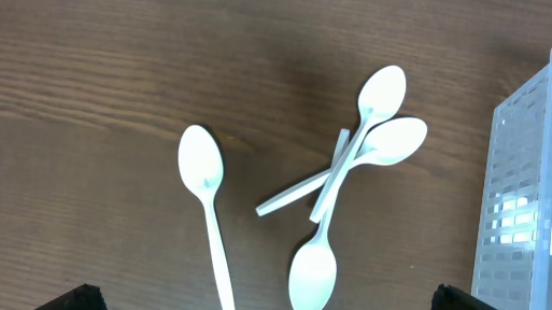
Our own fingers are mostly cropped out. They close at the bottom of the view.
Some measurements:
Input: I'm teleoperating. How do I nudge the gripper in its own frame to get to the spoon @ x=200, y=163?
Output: Left: 54 mm; down: 46 mm; forward: 208 mm.
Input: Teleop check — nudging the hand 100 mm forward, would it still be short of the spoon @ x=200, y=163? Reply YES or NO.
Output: YES.
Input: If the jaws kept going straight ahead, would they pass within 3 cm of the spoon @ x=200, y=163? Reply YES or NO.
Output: NO.
